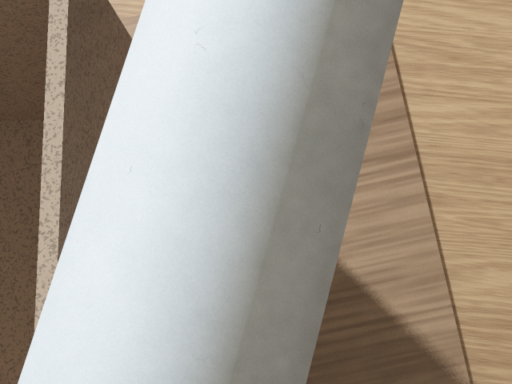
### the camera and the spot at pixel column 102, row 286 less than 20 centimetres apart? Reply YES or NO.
NO

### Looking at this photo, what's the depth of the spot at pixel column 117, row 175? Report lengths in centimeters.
34.9 centimetres

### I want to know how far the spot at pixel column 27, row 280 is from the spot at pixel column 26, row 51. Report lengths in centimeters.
14.9 centimetres

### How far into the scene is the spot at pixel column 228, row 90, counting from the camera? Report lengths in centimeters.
34.9 centimetres

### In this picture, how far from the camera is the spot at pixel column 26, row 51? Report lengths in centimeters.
69.4 centimetres

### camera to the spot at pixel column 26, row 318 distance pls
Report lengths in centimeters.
77.3 centimetres

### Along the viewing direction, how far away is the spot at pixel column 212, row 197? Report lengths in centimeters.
33.8 centimetres

